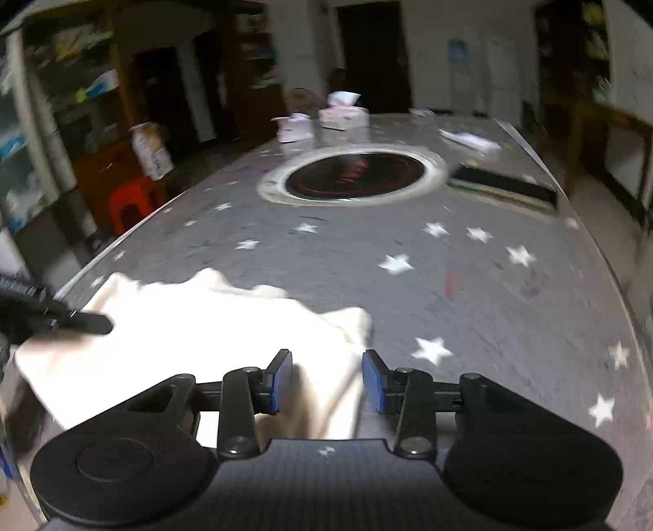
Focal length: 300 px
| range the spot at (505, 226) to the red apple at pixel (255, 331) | No red apple in this image. |
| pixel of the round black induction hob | (354, 176) |
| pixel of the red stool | (131, 200) |
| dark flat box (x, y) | (505, 184) |
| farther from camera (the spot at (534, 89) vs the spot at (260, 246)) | The spot at (534, 89). |
